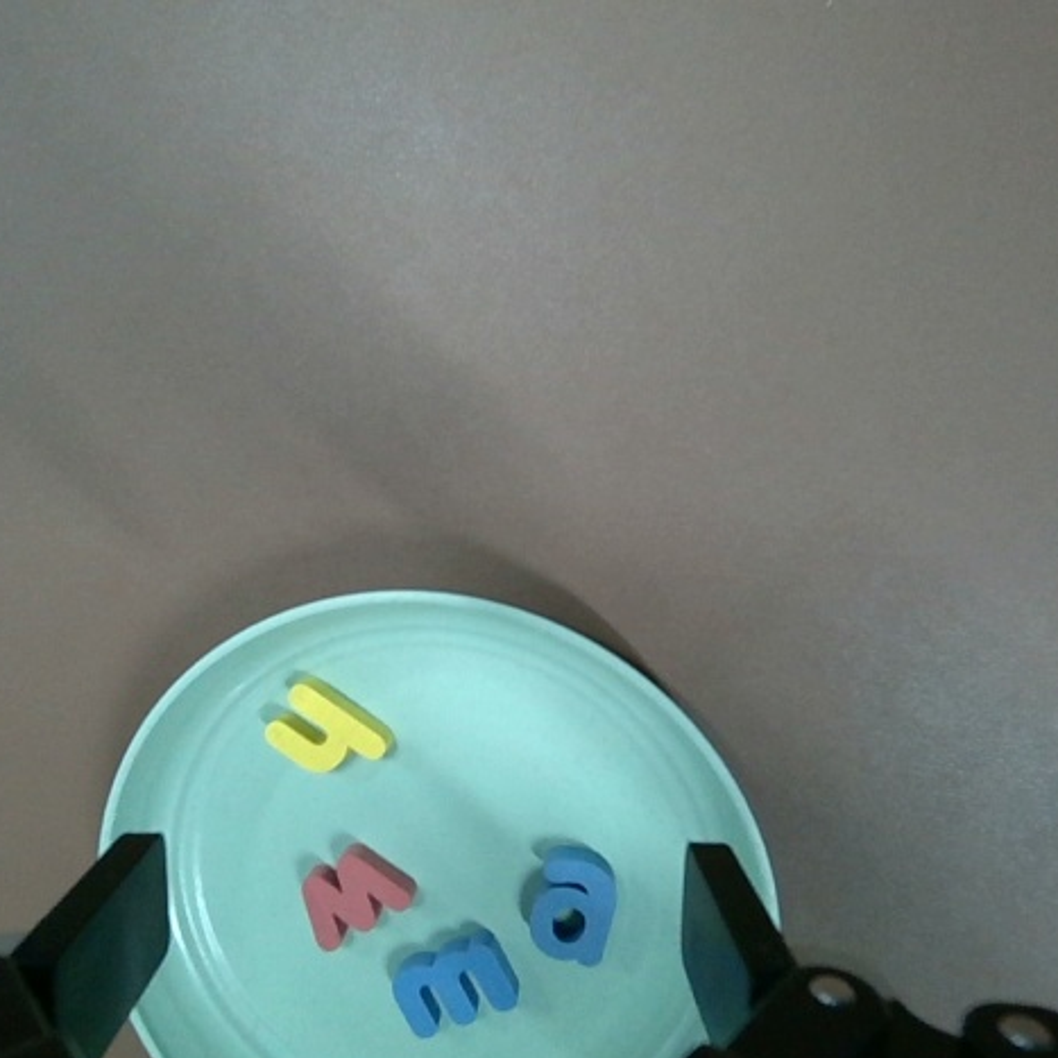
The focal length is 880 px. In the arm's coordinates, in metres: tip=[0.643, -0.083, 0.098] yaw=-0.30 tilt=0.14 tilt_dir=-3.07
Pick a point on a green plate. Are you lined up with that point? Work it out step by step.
Green plate: pixel (216, 719)
Going straight down, the gripper lands at: (492, 714)
Error right in the picture ≈ -0.085 m
Error up in the picture ≈ -0.001 m
Picture right, in the arm's axes = (cos(yaw), sin(yaw)) = (cos(-0.30), sin(-0.30)) = (0.955, -0.296)
Picture up, in the arm's axes = (-sin(yaw), cos(yaw)) = (0.296, 0.955)
Move = error right × picture right + error up × picture up = -0.085 × (0.955, -0.296) + (-0.001) × (0.296, 0.955) = (-0.081, 0.024) m
New position = tip + move = (0.643, -0.083) + (-0.081, 0.024) = (0.562, -0.059) m
Length of the move = √((-0.081)² + 0.024²) = 0.084 m
Lined up (within 0.02 m)? 0.084 ≥ 0.02, so no
